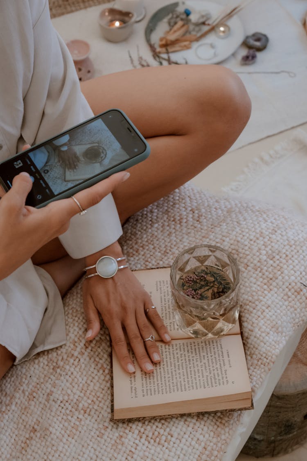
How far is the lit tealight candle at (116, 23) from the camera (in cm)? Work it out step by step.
Endpoints: (108, 24), (124, 24)
Actual span: about 5.5 cm
Span in pixels = 124 - 108 = 16 px
Focal length: about 460 px
Distance = focal length * actual span / span in pixels = 460 * 5.5 / 16 = 158.1 cm
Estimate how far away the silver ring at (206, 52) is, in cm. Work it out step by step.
Endpoints: (195, 52), (216, 52)
Actual span: about 7.1 cm
Span in pixels = 216 - 195 = 21 px
Distance = focal length * actual span / span in pixels = 460 * 7.1 / 21 = 155.5 cm
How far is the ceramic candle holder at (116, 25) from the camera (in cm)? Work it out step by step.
Endpoints: (98, 22), (134, 22)
Actual span: about 12.3 cm
Span in pixels = 134 - 98 = 36 px
Distance = focal length * actual span / span in pixels = 460 * 12.3 / 36 = 157.2 cm
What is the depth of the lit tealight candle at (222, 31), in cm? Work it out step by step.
Endpoints: (214, 31), (230, 31)
Actual span: about 5.2 cm
Span in pixels = 230 - 214 = 16 px
Distance = focal length * actual span / span in pixels = 460 * 5.2 / 16 = 149.5 cm
